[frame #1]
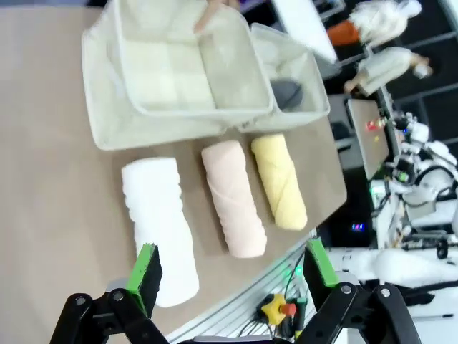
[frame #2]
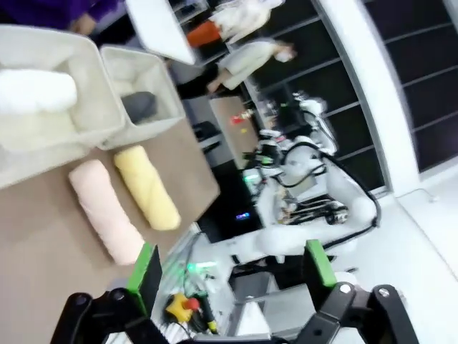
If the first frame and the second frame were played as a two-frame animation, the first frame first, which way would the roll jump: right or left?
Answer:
left
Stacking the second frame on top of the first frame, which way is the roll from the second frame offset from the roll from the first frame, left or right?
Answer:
left
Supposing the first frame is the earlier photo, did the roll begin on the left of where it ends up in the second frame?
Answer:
no
